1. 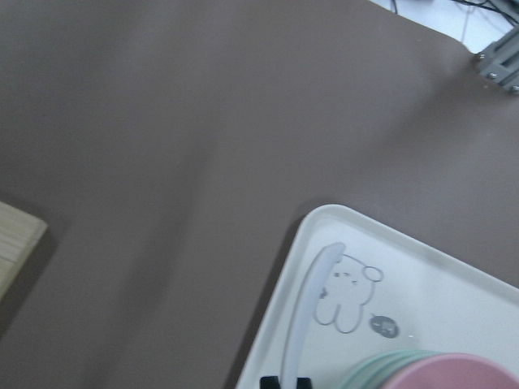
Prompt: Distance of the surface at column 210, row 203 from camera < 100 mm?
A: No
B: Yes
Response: A: No

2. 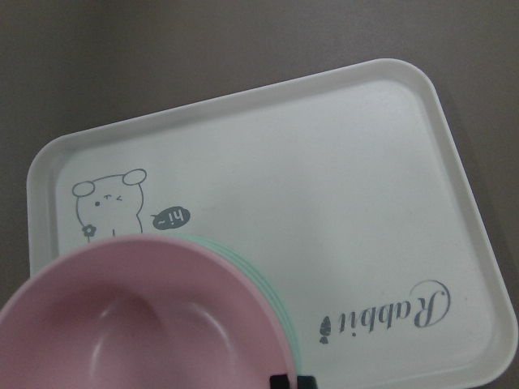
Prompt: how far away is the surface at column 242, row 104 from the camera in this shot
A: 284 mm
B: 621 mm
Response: A: 284 mm

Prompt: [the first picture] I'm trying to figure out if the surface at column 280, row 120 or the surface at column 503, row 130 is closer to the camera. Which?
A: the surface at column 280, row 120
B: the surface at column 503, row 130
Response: A: the surface at column 280, row 120

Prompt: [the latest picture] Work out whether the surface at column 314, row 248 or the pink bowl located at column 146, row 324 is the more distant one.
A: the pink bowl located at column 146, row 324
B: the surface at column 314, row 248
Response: B: the surface at column 314, row 248

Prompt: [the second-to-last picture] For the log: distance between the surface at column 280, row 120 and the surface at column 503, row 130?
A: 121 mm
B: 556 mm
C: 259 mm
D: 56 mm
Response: C: 259 mm

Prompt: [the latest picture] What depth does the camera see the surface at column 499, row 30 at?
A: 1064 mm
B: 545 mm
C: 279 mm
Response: C: 279 mm

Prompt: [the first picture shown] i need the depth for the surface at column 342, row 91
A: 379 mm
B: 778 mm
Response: A: 379 mm

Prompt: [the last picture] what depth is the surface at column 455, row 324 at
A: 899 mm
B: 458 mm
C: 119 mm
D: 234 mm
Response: D: 234 mm

